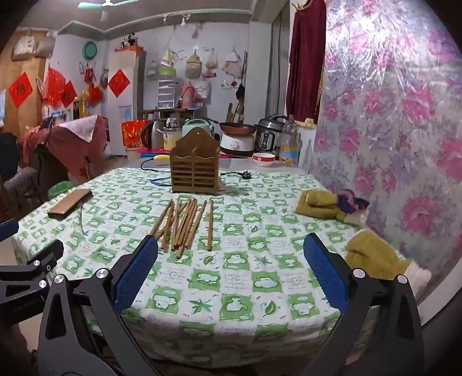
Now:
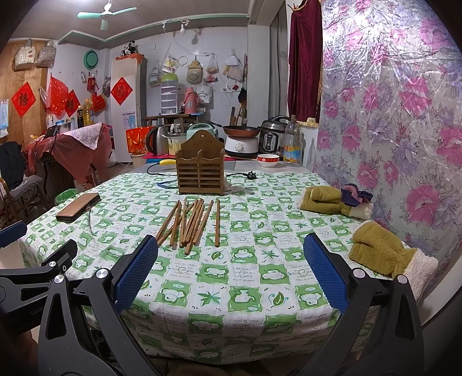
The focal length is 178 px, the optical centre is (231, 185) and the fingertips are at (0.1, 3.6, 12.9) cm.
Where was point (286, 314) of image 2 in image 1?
[278, 323]
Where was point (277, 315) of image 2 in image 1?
[268, 325]
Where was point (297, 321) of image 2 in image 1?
[289, 330]
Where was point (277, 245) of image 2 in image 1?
[271, 251]
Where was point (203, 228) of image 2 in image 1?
[195, 230]
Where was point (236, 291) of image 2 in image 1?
[228, 300]
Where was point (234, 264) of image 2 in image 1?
[226, 270]
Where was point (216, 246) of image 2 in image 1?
[208, 250]
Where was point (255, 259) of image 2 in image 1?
[248, 265]
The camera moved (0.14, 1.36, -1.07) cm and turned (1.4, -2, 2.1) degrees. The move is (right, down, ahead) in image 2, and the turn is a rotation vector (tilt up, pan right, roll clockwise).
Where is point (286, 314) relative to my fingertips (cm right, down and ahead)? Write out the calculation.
Same point in image 1: (278, 323)
Lens distortion: too large to triangulate
Depth ~ 17.0 cm
Right of the camera ~ 6.8 cm
Down from the camera ~ 16.0 cm
Offset = (right, down, depth) - fingertips = (6.8, 16.0, 17.0) - (0.1, 3.6, 12.9) = (6.7, 12.4, 4.1) cm
If I closed now, would that point be between the fingertips? no
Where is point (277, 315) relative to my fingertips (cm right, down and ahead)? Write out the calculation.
Same point in image 1: (268, 325)
Lens distortion: too large to triangulate
Depth ~ 17.0 cm
Right of the camera ~ 5.6 cm
Down from the camera ~ 16.0 cm
Offset = (right, down, depth) - fingertips = (5.6, 16.0, 17.0) - (0.1, 3.6, 12.9) = (5.5, 12.4, 4.1) cm
If I closed now, would that point be between the fingertips? no
